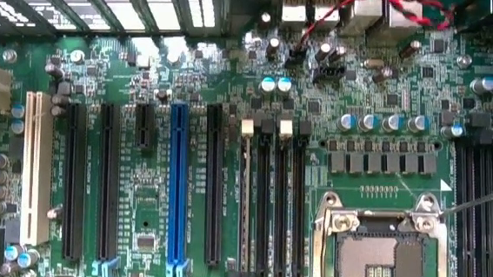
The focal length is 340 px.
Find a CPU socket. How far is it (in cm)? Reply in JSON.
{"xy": [384, 269], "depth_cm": 19.4}
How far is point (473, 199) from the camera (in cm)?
19.2
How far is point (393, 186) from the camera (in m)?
0.197
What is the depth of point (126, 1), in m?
0.168
